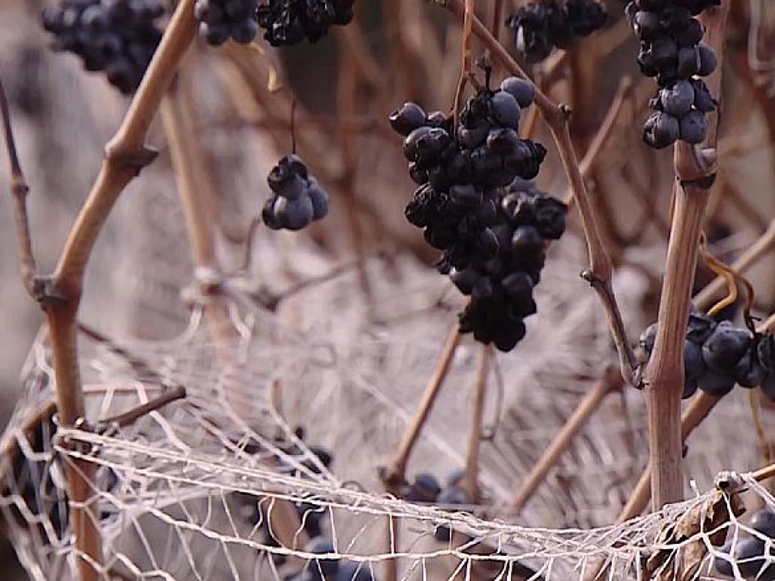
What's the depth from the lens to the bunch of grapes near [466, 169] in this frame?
The depth is 789 mm.

